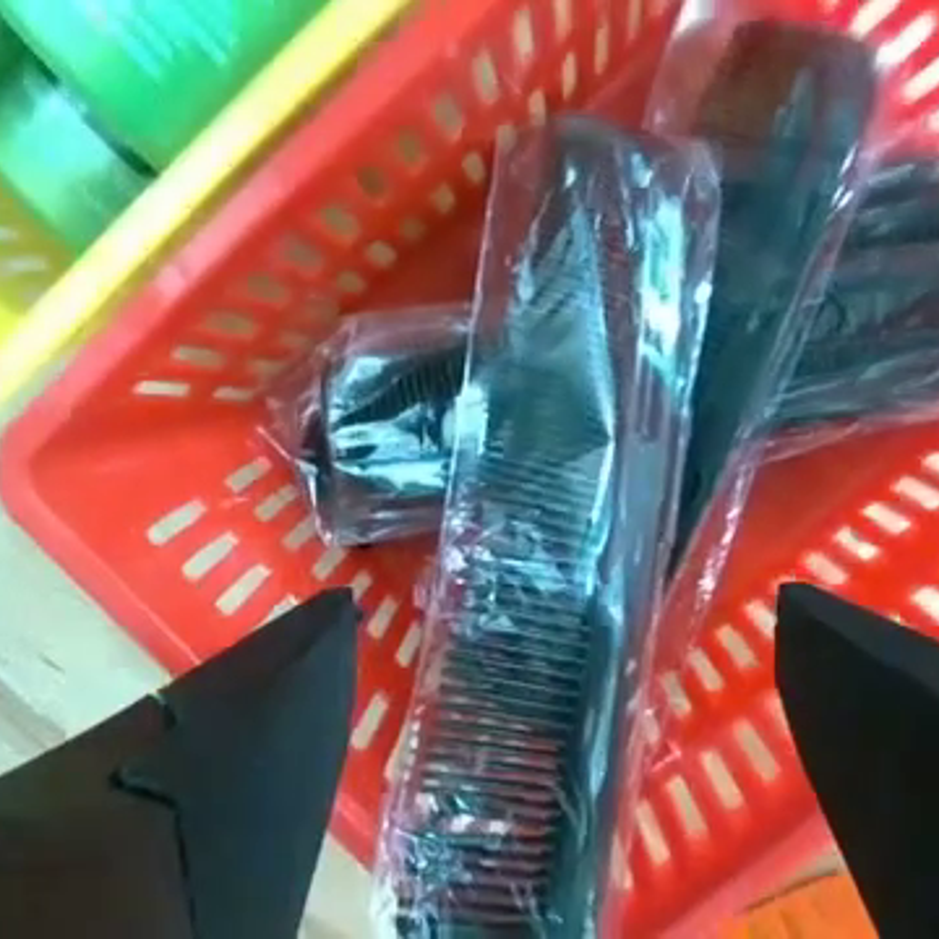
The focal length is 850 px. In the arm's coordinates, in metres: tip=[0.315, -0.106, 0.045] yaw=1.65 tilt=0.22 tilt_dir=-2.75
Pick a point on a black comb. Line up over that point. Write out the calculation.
Black comb: pixel (582, 342)
Where the gripper would land: (582, 619)
Gap right in the image ~ 0.000 m
Gap up in the image ~ 0.035 m
Image right, in the arm's axes = (cos(yaw), sin(yaw)) = (cos(1.65), sin(1.65)) = (-0.079, 0.997)
Image up, in the arm's axes = (-sin(yaw), cos(yaw)) = (-0.997, -0.079)
Move = gap right * image right + gap up * image up = 0.000 * (-0.079, 0.997) + 0.035 * (-0.997, -0.079) = (-0.035, -0.003) m
New position = tip + move = (0.315, -0.106) + (-0.035, -0.003) = (0.280, -0.109) m
Length of the move = sqrt((-0.035)**2 + (-0.003)**2) = 0.035 m
Lined up to begin with (within 0.02 m)? 0.035 >= 0.02, so no
